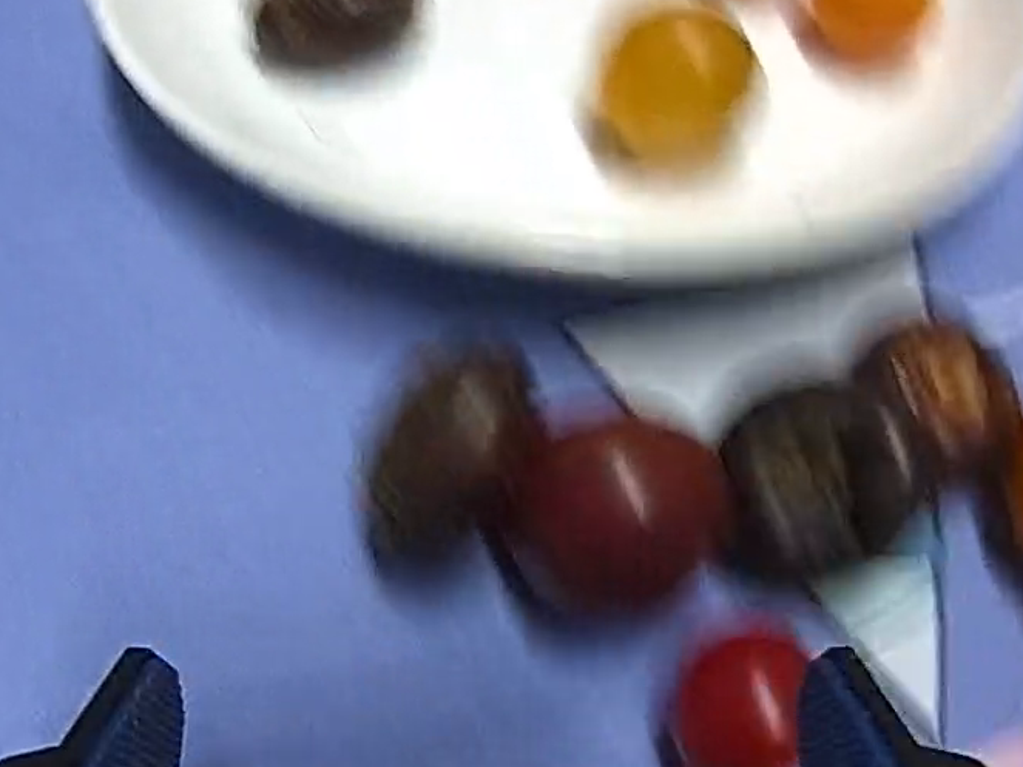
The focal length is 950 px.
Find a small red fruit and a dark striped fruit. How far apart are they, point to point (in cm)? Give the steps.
Small red fruit: pixel (739, 707), depth: about 14.6 cm
Dark striped fruit: pixel (446, 454), depth: about 15.3 cm
Difference in the image plane: about 6.3 cm
Depth difference = 15.3 - 14.6 = 0.7 cm
Straight-line distance = sqrt(difference in the image plane^2 + depth difference^2) = sqrt(6.3^2 + 0.7^2) = 6.3 cm
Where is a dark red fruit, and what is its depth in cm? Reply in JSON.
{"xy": [624, 508], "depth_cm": 14.8}
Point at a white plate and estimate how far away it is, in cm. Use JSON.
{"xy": [438, 161], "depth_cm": 20.8}
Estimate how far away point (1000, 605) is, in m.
0.175
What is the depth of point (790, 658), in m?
0.150
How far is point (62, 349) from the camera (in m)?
0.197
